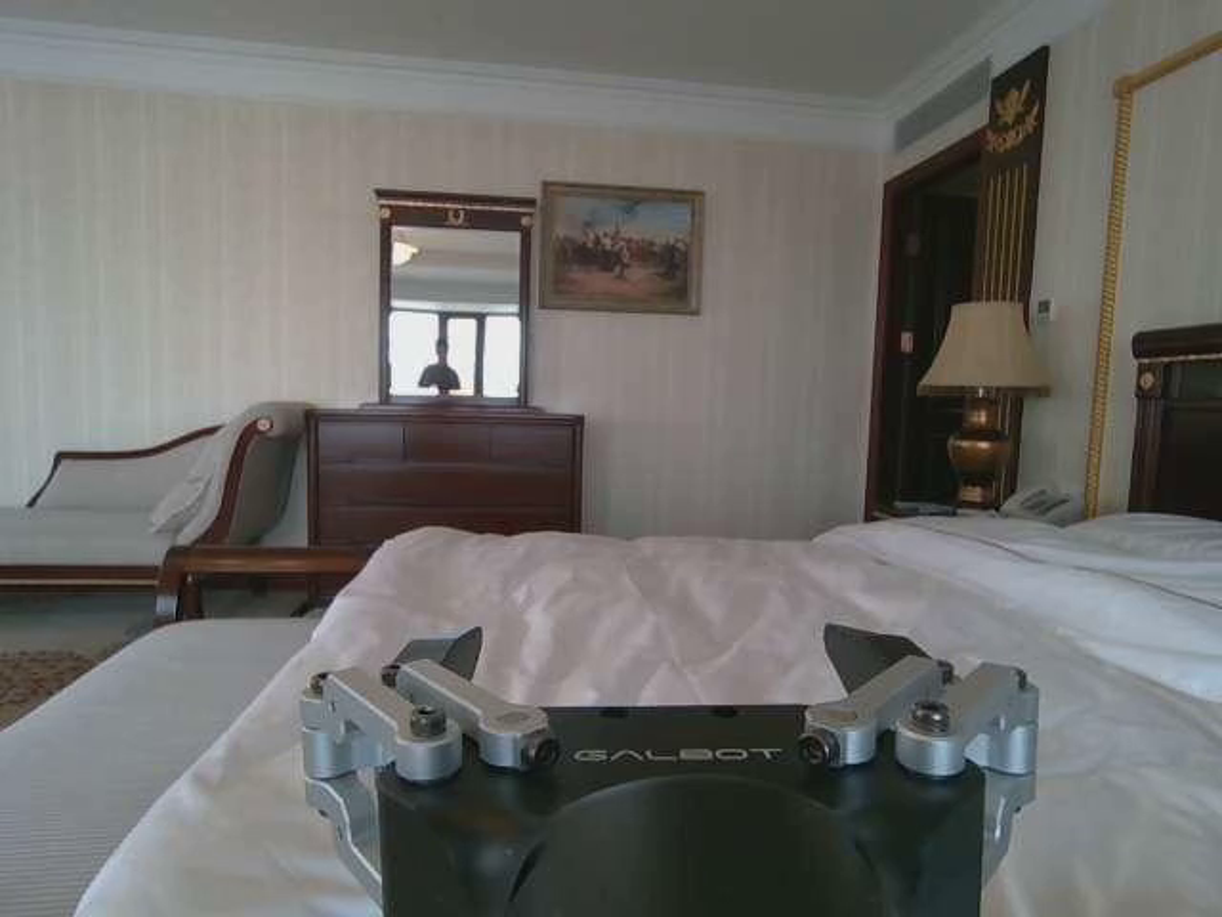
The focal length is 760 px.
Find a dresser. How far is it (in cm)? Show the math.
Location: (392, 469)
Edges: (310, 478), (581, 469)
Span in the image = √((581 - 310)² + (478 - 469)²) = 271 px
Real span ≈ 113.0 cm
Depth = focal length · real span / span in the image = 760 · 113.0 / 271 = 316.9 cm
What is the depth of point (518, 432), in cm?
323.4
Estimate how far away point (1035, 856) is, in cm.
56.5
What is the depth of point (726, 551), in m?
1.641
